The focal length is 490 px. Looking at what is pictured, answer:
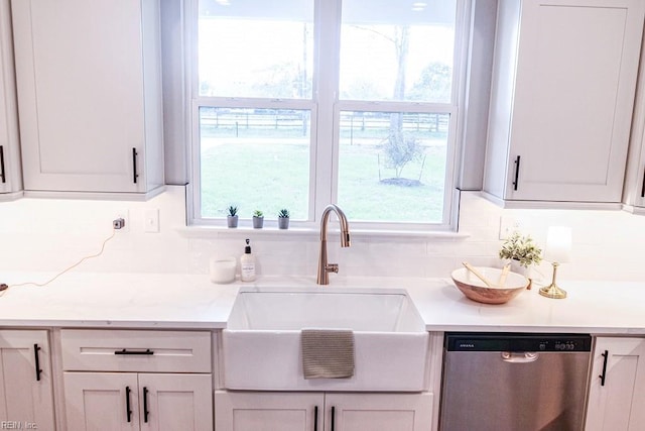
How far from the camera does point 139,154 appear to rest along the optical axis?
2.12 metres

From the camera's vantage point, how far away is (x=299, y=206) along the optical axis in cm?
259

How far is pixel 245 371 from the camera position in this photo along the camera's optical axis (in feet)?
6.42

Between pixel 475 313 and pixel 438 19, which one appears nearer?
pixel 475 313

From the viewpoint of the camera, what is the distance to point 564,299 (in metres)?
2.31

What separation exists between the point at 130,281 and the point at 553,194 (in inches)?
80.5

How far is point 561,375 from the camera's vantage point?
2.01 metres

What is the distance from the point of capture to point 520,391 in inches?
78.7

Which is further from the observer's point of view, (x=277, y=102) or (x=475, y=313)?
(x=277, y=102)

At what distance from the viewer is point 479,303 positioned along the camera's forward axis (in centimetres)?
222

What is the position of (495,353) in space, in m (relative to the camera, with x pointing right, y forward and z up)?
(0.70, 1.98, -0.56)

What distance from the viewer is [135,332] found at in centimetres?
195

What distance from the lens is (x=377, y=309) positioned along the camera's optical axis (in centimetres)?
239

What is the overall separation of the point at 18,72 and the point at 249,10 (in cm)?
108

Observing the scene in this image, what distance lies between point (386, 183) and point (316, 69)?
688 mm

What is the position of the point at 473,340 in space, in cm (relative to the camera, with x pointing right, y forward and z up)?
(61, 198, -51)

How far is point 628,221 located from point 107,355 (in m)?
2.61

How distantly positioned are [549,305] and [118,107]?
211 centimetres

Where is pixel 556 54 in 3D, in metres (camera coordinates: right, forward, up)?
(1.02, 2.12, 0.70)

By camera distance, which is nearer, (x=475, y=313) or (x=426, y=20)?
(x=475, y=313)

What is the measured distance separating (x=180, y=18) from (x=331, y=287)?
4.89 ft
